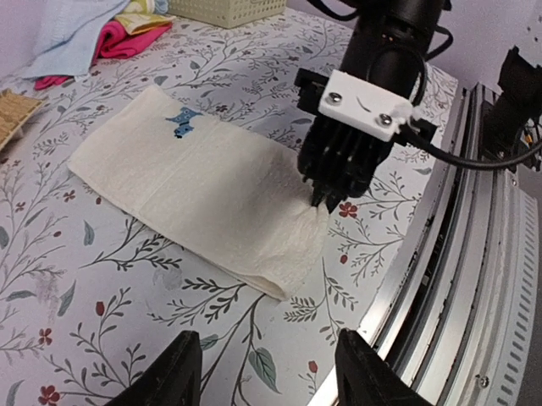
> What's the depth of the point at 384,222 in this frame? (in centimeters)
approx. 25 centimeters
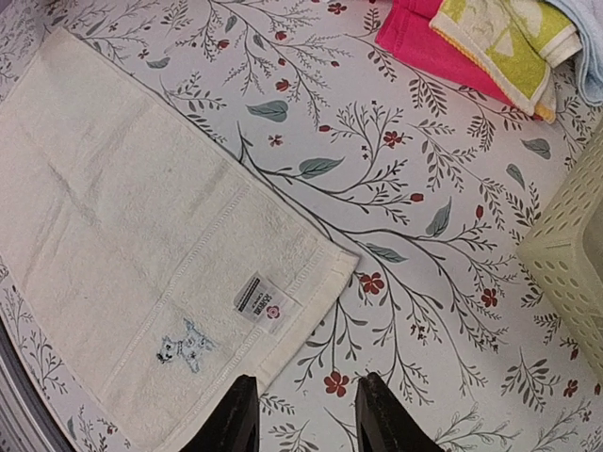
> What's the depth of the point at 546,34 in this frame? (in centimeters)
approx. 17 centimeters
